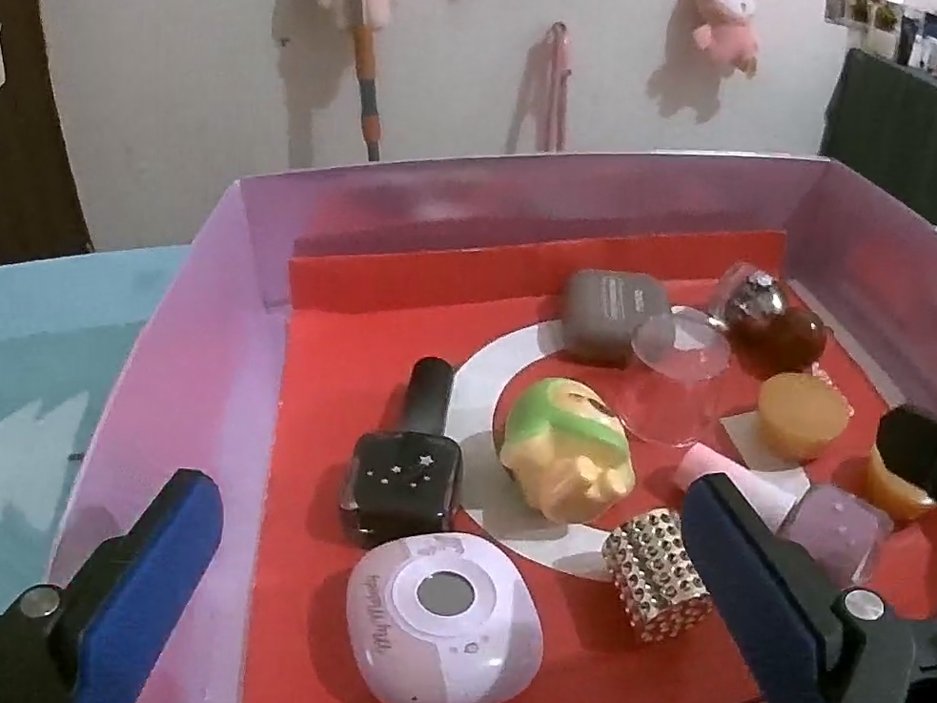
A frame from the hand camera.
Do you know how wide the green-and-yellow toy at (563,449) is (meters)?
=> 0.037 m or so.
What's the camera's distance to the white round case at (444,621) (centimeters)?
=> Looks like 12.2 cm.
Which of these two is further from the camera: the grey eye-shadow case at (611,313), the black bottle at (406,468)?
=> Farther: the grey eye-shadow case
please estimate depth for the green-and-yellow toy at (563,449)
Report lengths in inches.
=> About 6.4 in.
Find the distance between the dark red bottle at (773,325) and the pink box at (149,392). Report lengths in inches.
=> It comes to 9.4 in.
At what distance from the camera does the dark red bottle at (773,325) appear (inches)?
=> Approximately 9.0 in.
